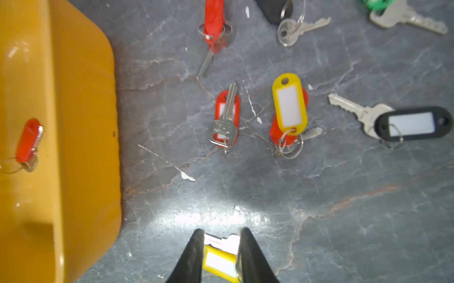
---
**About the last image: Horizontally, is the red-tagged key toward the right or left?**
left

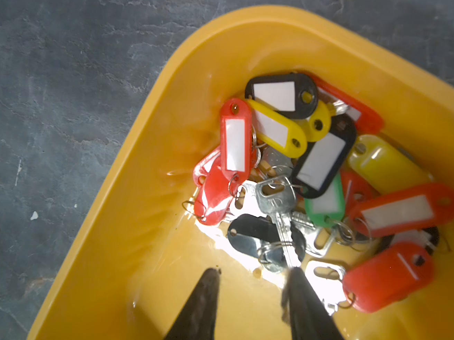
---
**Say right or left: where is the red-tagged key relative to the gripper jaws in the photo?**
right

